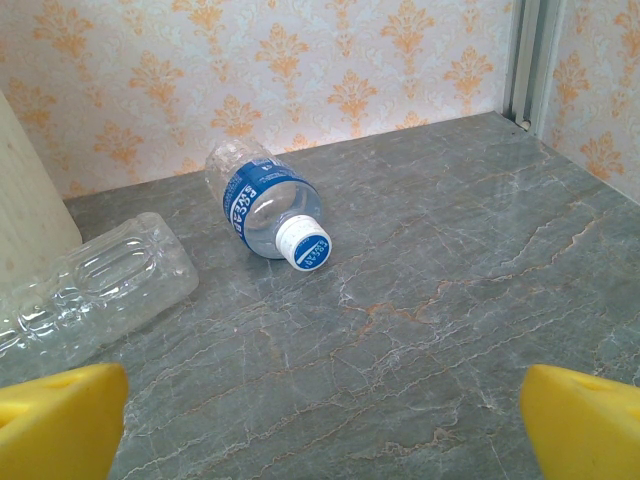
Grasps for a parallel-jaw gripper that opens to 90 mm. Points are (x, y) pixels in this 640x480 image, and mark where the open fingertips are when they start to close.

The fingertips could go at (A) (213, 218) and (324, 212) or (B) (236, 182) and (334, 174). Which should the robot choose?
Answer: A

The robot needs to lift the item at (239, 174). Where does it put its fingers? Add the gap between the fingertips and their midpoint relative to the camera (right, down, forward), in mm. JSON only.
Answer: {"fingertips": [[220, 230], [328, 194]], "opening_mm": 83, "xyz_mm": [-35, -18, 283]}

